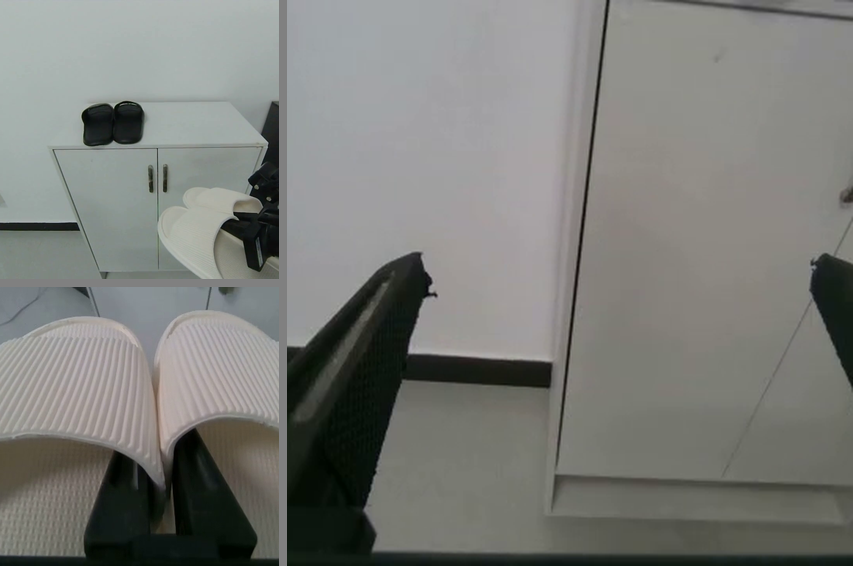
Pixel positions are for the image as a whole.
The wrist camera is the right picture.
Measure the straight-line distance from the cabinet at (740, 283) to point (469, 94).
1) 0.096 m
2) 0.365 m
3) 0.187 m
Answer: 2
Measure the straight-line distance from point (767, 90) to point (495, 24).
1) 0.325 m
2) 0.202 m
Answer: 1
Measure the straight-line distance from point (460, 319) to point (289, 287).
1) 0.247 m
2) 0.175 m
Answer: 1
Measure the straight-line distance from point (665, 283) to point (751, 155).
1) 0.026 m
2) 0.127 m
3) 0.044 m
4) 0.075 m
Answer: 2
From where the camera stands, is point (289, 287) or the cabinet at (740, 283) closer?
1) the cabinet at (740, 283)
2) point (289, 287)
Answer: 1
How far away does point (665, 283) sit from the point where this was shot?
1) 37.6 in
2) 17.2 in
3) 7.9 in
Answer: 2
